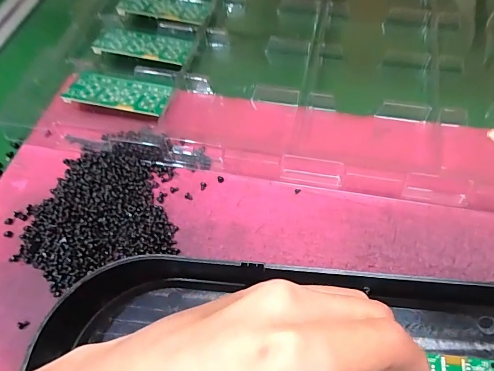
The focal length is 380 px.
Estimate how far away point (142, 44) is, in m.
0.379
